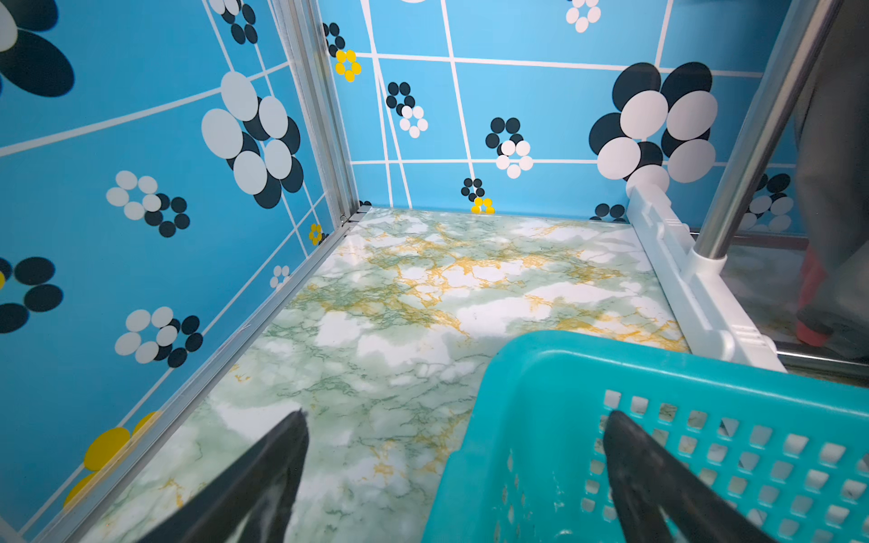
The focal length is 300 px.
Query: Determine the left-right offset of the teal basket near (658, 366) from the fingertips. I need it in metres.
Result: Right by 0.085 meters.
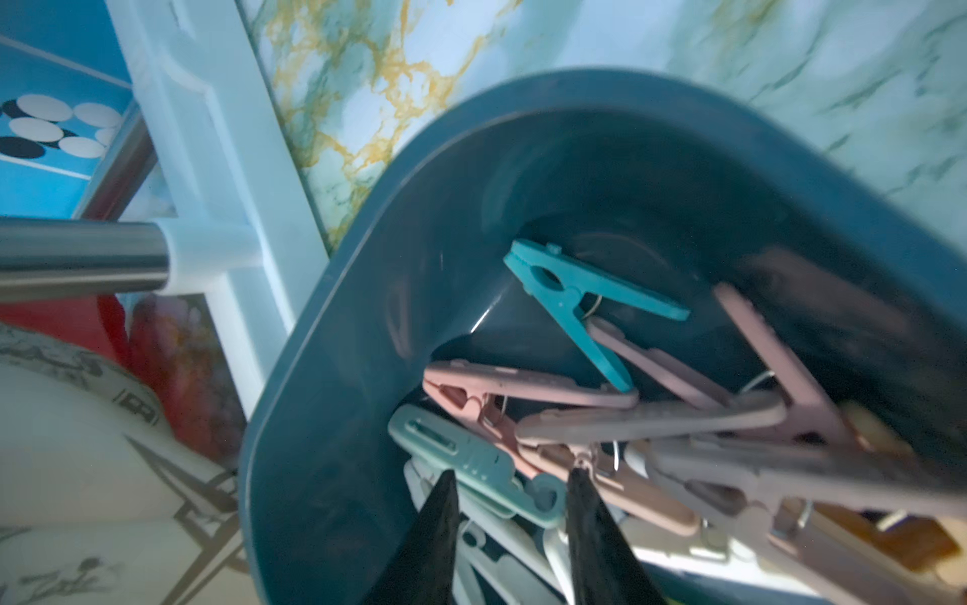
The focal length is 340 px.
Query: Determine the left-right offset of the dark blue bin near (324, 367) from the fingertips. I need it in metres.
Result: Left by 0.048 meters.
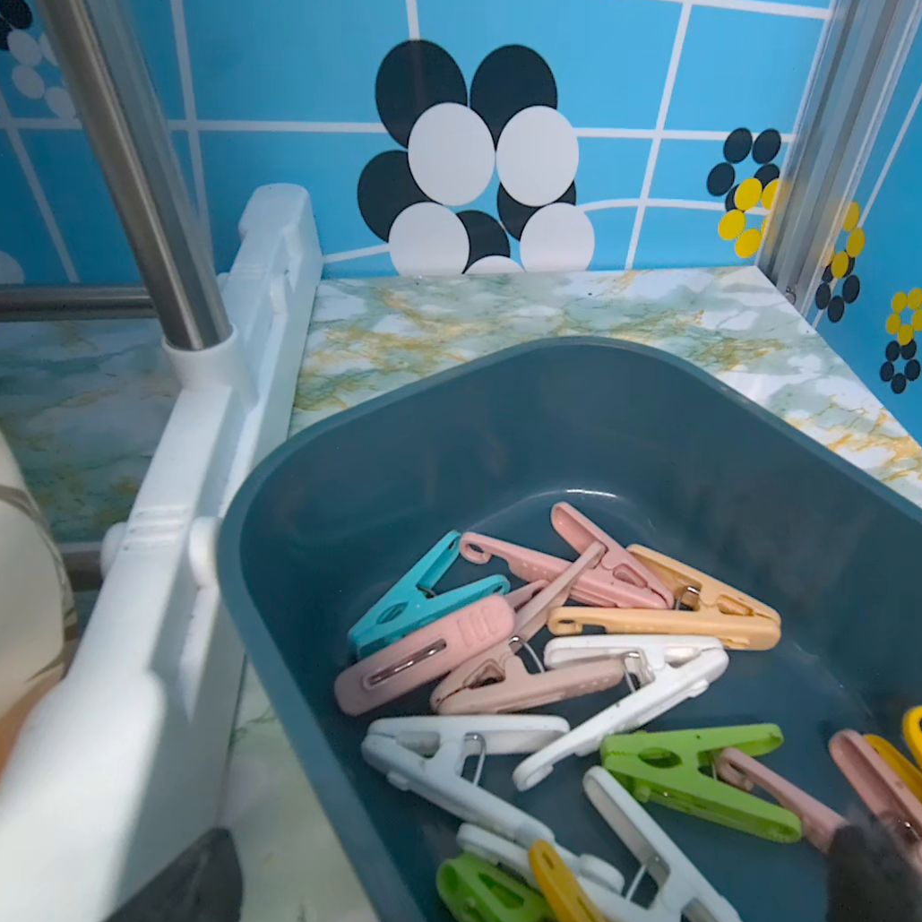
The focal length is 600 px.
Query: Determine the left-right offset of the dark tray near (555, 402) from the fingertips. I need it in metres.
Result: Right by 0.013 meters.
